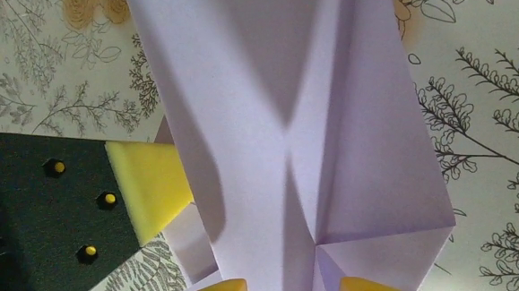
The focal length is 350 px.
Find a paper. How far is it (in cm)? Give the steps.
Location: (321, 166)
Opposite edges: (188, 176), (420, 116)
Apparent size = √((420 - 188)² + (176 - 116)²) = 240 px
Physical size ≈ 7.7 cm
Distance from the camera = focal length × physical size / apparent size = 350 × 7.7 / 240 = 11.2 cm
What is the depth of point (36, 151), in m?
0.100
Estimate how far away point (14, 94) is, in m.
0.263
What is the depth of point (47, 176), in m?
0.101
